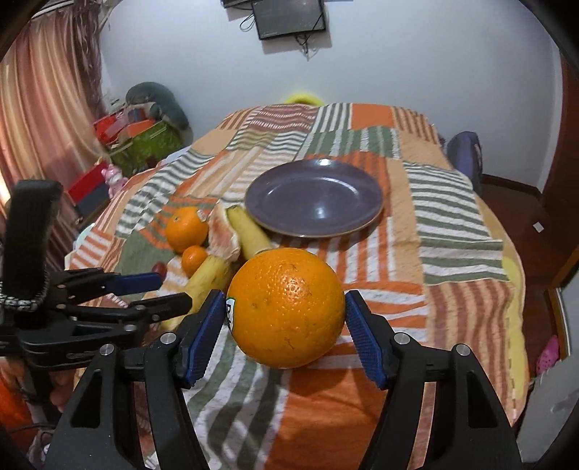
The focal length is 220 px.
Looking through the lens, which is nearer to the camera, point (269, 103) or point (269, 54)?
point (269, 54)

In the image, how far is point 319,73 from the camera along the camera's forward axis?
3.412 feet

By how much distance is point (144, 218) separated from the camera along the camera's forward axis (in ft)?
1.097

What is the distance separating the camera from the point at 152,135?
1268 millimetres

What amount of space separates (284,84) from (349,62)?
420 mm

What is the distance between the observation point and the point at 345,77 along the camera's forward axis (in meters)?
1.016

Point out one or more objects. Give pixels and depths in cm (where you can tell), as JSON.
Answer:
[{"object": "stuffed toy", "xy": [114, 175], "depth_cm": 79.0}, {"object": "curtain", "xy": [43, 109]}]

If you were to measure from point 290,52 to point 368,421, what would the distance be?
1.503m

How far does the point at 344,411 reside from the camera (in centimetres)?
12.8

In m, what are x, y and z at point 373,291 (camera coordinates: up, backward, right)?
(-0.050, -0.200, 0.087)

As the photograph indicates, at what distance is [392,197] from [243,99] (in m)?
1.365

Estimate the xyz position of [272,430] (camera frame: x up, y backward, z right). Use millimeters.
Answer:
(-131, -112, -7)

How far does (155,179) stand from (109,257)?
0.632 ft

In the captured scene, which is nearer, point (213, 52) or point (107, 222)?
point (107, 222)

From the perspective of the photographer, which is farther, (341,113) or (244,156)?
(341,113)

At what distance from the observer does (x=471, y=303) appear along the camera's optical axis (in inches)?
5.95

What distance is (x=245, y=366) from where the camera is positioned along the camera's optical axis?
0.166 m

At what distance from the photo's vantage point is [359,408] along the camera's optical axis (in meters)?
0.127
